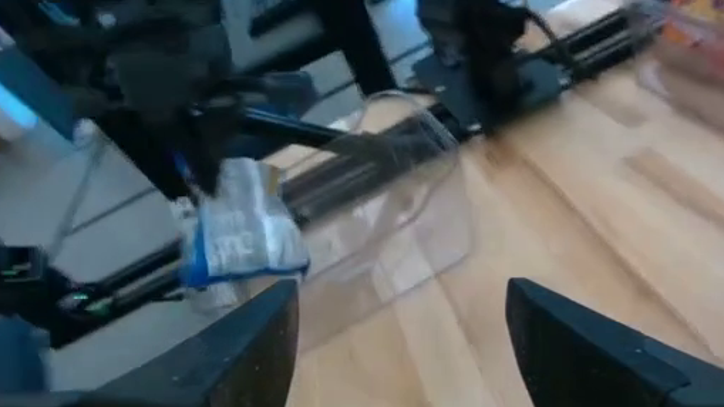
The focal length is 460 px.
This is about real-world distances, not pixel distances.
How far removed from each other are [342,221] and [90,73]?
283mm

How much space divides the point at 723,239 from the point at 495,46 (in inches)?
10.78

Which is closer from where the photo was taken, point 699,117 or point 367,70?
point 699,117

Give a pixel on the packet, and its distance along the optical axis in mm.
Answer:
(241,242), 396 mm

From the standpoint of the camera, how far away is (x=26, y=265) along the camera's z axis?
55.0 cm

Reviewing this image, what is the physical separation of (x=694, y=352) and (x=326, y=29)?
2.403ft

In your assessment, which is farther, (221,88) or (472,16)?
(472,16)

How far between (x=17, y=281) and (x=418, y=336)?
0.47 meters

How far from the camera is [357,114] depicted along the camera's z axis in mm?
675

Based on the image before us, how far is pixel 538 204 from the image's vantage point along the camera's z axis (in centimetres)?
43.2

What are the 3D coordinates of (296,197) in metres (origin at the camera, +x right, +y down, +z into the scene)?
(-0.081, -0.007, 0.575)

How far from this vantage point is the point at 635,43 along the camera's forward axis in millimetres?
504

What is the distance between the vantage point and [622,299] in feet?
1.11

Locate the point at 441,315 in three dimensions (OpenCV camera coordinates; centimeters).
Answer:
(6.8, 9.6, 39.3)

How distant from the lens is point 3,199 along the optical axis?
3856 millimetres

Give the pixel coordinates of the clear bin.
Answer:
(383, 214)

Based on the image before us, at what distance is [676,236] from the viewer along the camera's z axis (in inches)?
13.95

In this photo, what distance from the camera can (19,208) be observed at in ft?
11.68

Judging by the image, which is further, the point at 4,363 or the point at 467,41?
the point at 4,363
